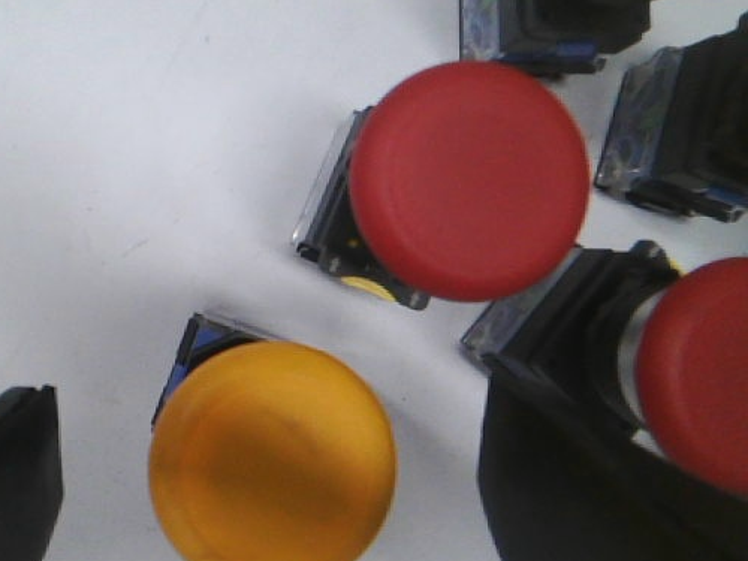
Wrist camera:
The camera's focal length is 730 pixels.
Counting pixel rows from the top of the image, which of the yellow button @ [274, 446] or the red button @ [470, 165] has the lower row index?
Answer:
the red button
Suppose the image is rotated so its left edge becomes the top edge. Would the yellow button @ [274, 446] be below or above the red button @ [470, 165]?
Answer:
above
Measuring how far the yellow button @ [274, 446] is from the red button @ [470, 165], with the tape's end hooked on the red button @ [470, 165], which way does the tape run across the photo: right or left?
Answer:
left
